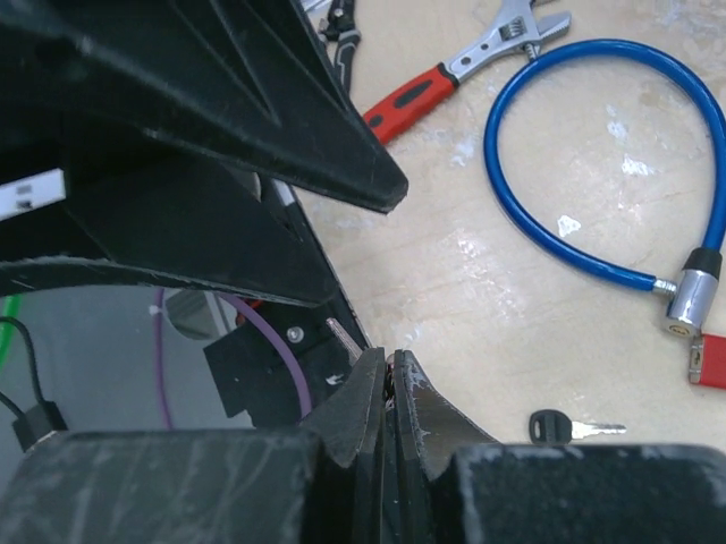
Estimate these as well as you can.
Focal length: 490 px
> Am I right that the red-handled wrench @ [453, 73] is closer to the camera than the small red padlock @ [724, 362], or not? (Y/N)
N
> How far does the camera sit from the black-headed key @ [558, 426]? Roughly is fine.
About 325 mm.
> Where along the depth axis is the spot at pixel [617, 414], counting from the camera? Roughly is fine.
Close to 321 mm.
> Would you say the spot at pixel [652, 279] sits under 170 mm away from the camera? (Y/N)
N
